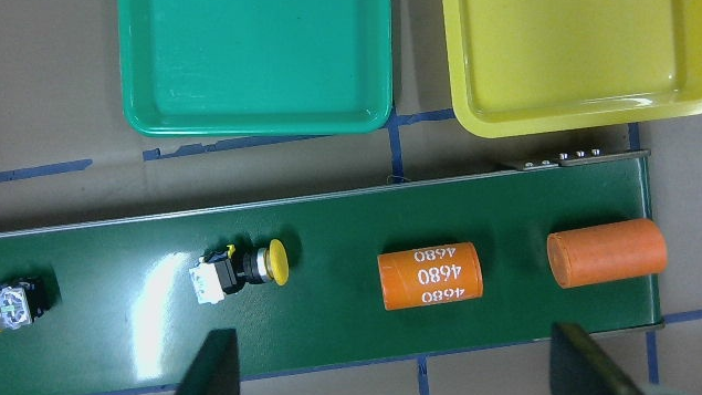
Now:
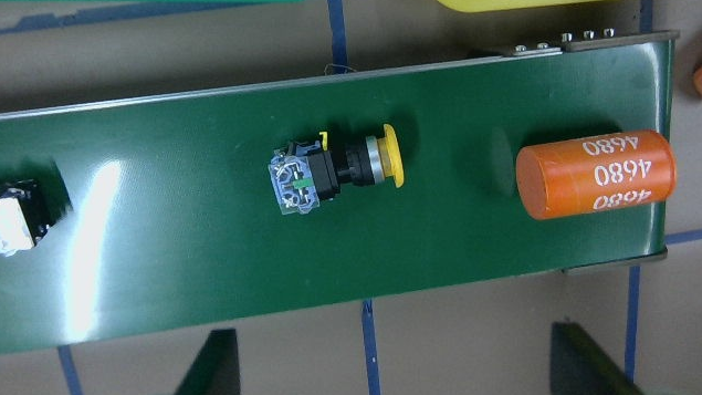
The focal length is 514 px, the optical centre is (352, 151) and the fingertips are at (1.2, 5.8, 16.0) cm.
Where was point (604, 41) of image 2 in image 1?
[591, 159]
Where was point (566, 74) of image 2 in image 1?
[567, 182]
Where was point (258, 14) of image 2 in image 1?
[340, 142]
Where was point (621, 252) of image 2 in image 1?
[633, 321]
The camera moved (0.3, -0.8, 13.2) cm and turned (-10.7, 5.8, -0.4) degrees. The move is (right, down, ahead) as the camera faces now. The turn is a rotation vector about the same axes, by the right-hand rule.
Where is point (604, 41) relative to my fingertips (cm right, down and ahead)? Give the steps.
Same point in image 1: (591, 159)
Lens distortion: small
With the camera's turn undone = (591, 159) rotated by (10.7, -5.8, 0.4) degrees = (533, 65)
Disparity in x = 533 - 604 = -71 px
Pixels from centre = 533 - 352 = 181 px
Depth = (focal length * move right - pixels from centre * move ahead) / disparity = (514 * 0.3 - 181 * 13.2) / (-71) = (154.2 - 2389.2) / (-71) = -2235 / (-71) = 31.5 cm
Right of the camera = (x - centre x) * depth / focal length = (604 - 352) * 31.5 / 514 = 15.4 cm
Down from the camera = (y - centre y) * depth / focal length = (41 - 151) * 31.5 / 514 = -6.7 cm
From the fingertips = (right, down, depth) - fingertips = (15.4, -6.7, 31.5) - (1.2, 5.8, 16.0) = (14.2, -12.5, 15.5) cm
Would closing now pinch that exact spot? no
